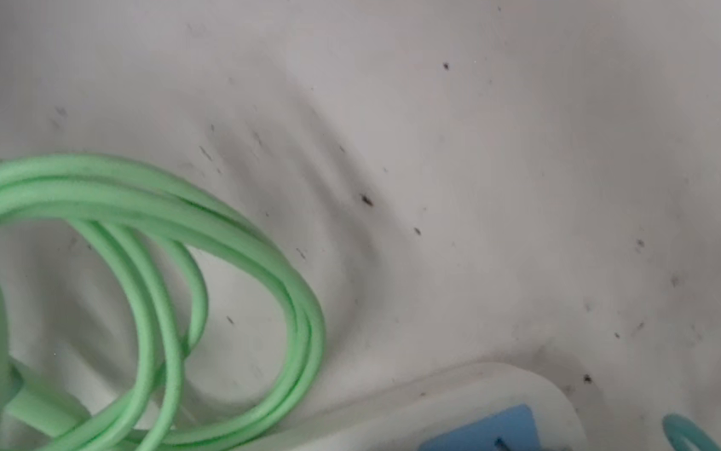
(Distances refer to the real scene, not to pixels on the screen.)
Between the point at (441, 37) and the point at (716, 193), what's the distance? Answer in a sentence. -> The point at (716, 193) lies at a distance from the point at (441, 37) of about 4.1 in.
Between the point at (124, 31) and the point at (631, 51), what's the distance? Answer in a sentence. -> The point at (631, 51) lies at a distance from the point at (124, 31) of about 5.9 in.
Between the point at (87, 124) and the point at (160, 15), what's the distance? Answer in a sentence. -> The point at (160, 15) lies at a distance from the point at (87, 124) of about 1.3 in.
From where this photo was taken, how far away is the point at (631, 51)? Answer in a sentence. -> The camera sees the point at (631, 51) at a depth of 7.5 in.
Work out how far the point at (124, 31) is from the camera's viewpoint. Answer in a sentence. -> The photo places the point at (124, 31) at a depth of 6.0 in.
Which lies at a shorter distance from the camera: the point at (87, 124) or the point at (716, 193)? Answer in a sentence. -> The nearer to the camera, of the point at (87, 124) and the point at (716, 193), is the point at (87, 124).
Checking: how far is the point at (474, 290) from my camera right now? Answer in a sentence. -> The camera is separated from the point at (474, 290) by 6.5 in.
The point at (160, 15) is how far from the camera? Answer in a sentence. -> The camera sees the point at (160, 15) at a depth of 6.2 in.
